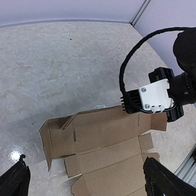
**Question:** Moving forward 9 cm along where it's aimed, does the hand stay short of the sheet near (105, 140)?
**Answer:** yes

**Question:** Is the sheet near (105, 140) left or right of the robot hand?
**Answer:** right

